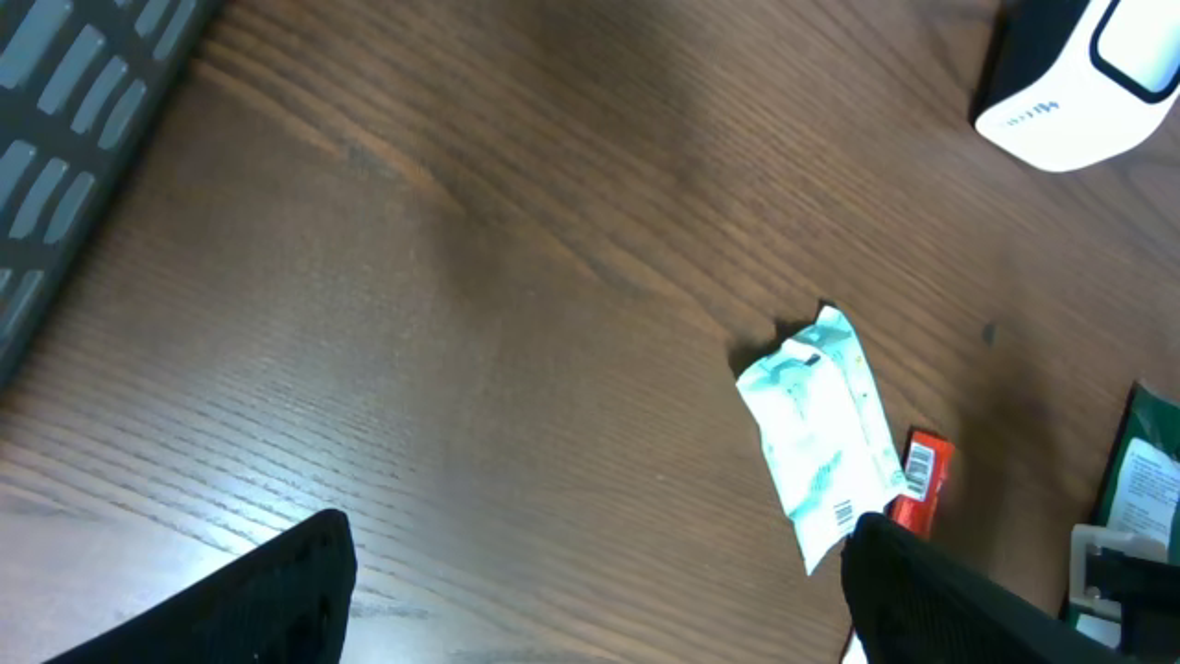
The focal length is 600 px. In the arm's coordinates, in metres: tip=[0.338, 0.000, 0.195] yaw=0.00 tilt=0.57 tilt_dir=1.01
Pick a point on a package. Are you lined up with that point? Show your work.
Package: pixel (808, 388)
Going straight down, the gripper lands at: (451, 408)
Offset right in the picture ≈ 0.181 m
Offset up in the picture ≈ 0.010 m
Picture right, in the arm's axes = (cos(yaw), sin(yaw)) = (cos(0.00), sin(0.00)) = (1.000, 0.000)
Picture up, in the arm's axes = (-sin(yaw), cos(yaw)) = (0.000, 1.000)
Move = offset right * picture right + offset up * picture up = 0.181 * (1.000, 0.000) + 0.010 * (0.000, 1.000) = (0.181, 0.010) m
Target = tip + move = (0.338, 0.000) + (0.181, 0.010) = (0.519, 0.010) m
Distance to move = sqrt(0.181^2 + 0.010^2) = 0.181 m
Lined up (within 0.02 m)? 0.181 >= 0.02, so no
